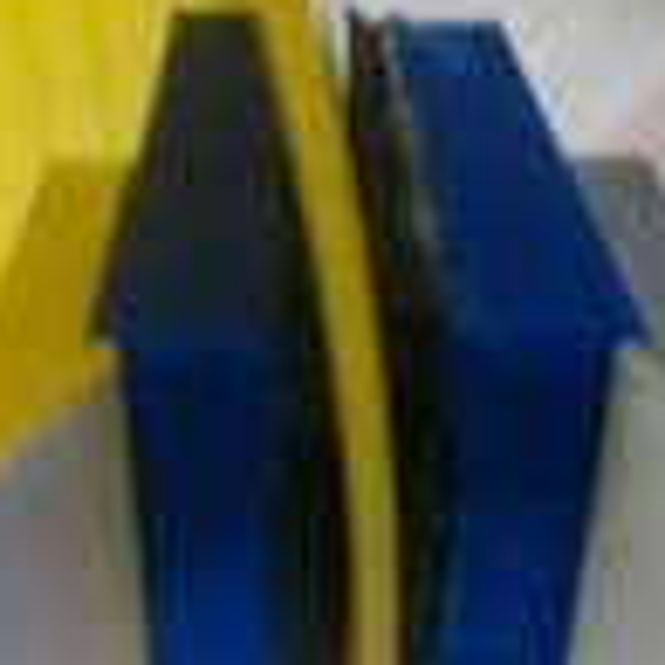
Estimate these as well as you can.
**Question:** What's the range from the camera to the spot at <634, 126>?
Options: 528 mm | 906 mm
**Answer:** 528 mm

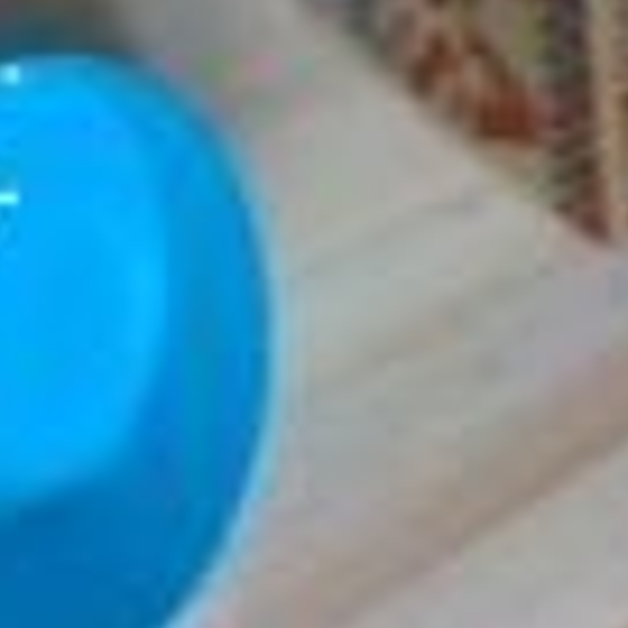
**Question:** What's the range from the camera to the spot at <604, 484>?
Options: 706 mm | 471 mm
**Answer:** 471 mm

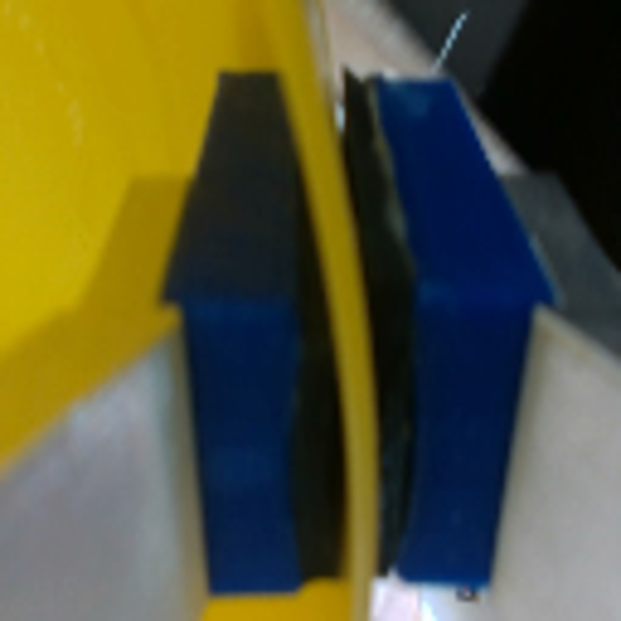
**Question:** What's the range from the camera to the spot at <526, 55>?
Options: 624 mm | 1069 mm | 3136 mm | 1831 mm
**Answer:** 624 mm

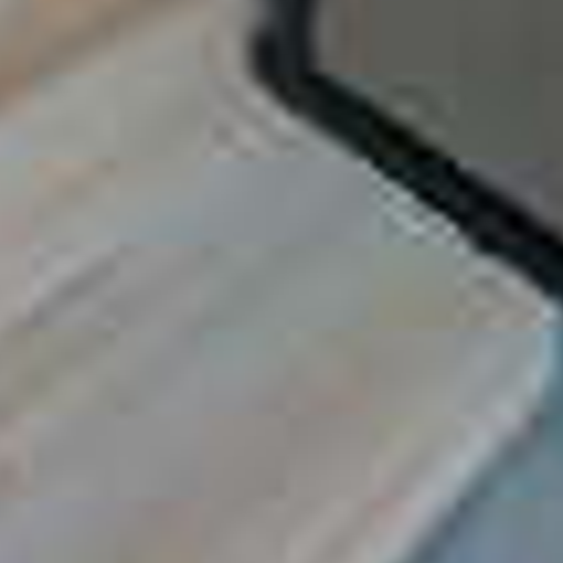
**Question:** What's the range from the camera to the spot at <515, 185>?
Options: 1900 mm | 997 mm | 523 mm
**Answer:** 523 mm

